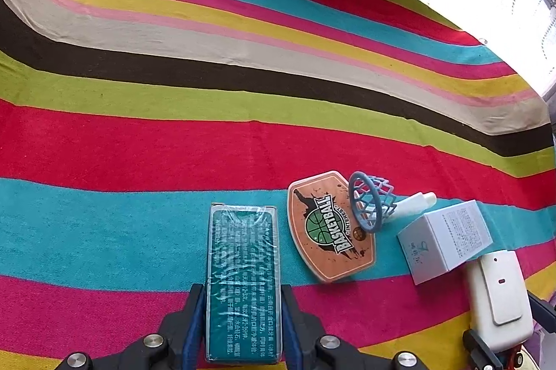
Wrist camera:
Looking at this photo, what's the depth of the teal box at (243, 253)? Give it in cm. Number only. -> 10.8
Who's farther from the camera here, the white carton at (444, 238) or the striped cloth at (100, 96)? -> striped cloth
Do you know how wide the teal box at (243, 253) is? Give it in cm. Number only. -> 2.9
